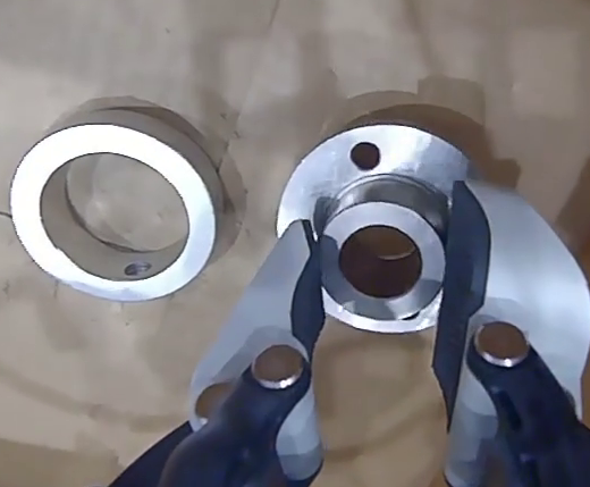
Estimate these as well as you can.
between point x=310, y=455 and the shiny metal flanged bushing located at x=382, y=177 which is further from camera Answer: the shiny metal flanged bushing located at x=382, y=177
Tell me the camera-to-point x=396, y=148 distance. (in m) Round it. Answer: 0.13 metres
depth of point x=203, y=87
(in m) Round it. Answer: 0.15 metres
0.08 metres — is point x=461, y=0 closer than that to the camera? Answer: no
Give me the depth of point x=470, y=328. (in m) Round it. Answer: 0.08 metres
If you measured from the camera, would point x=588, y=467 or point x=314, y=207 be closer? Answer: point x=588, y=467
